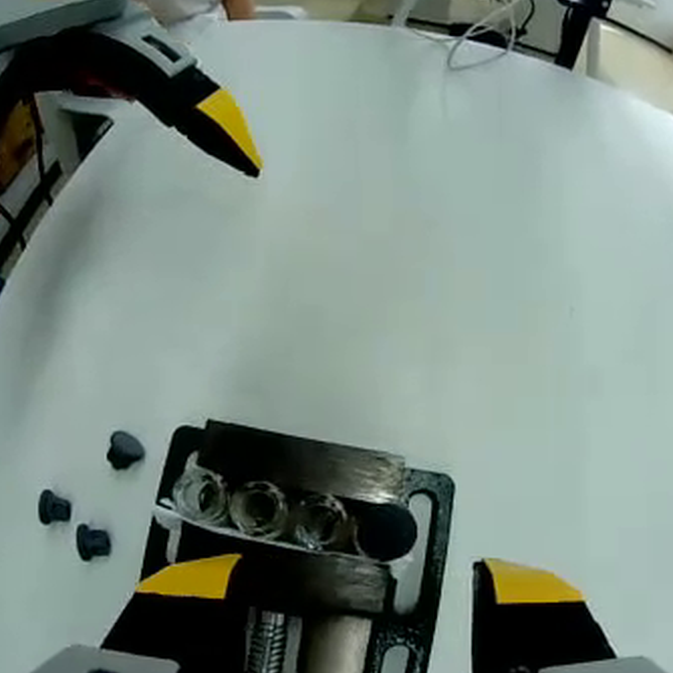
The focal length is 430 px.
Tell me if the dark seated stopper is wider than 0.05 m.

nope

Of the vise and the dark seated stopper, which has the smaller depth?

the dark seated stopper

